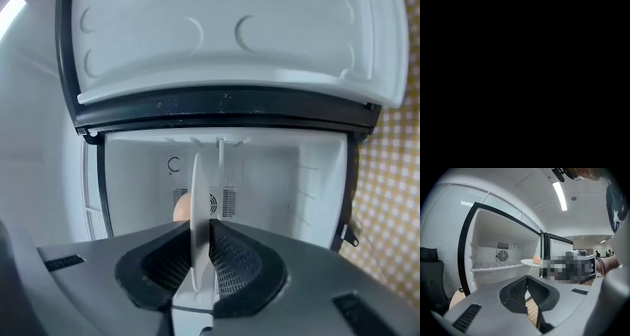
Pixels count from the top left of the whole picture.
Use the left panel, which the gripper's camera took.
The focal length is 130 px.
Prompt: Depth reading at pixel <310, 116>?
Response: 0.114 m

Prompt: Say how far pixel <167, 101> is from the egg located at <183, 206>.
Response: 0.110 m

Prompt: What distance separates the egg located at <183, 206> from the camera?
Response: 0.137 m

Prompt: I'm trying to figure out if pixel <314, 220> or pixel <83, 147> is closer to the camera. Which?
Response: pixel <314, 220>

Prompt: Find the distance between pixel <258, 61> and the camera.
Response: 0.092 m

